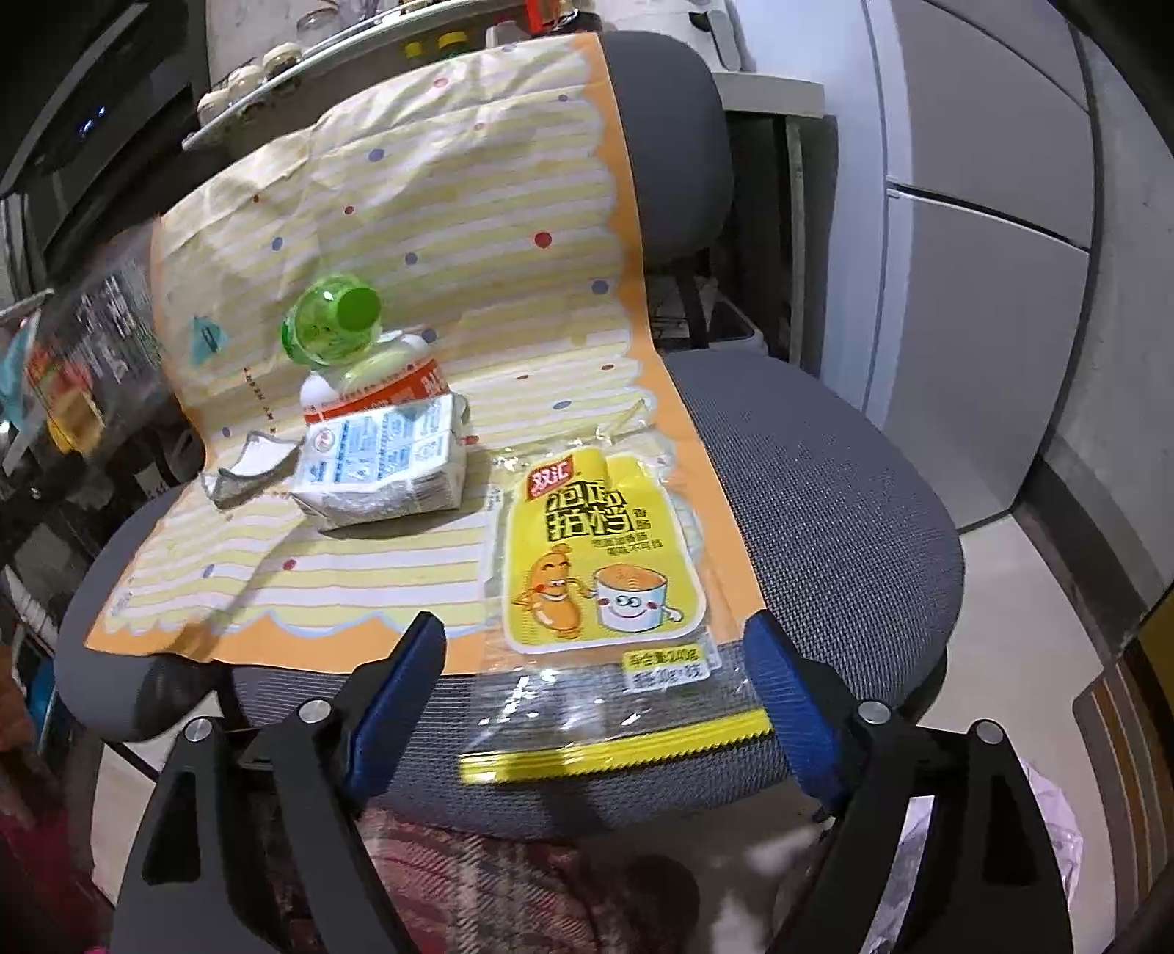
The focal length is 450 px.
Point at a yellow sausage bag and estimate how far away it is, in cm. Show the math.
Location: (599, 566)
Edges: (502, 556), (684, 537)
Apparent size = sqrt((684 - 502)**2 + (556 - 537)**2) = 183 px
True size ~ 8.3 cm
Distance from the camera = focal length * true size / apparent size = 450 * 8.3 / 183 = 20.4 cm
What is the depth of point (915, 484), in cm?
20.6
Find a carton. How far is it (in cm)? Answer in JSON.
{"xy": [381, 460], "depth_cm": 24.7}
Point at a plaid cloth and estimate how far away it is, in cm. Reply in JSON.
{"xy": [500, 874], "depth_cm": 14.8}
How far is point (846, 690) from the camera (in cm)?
7.5
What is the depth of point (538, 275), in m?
0.376
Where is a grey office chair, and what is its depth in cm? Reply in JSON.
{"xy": [828, 514], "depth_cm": 20.5}
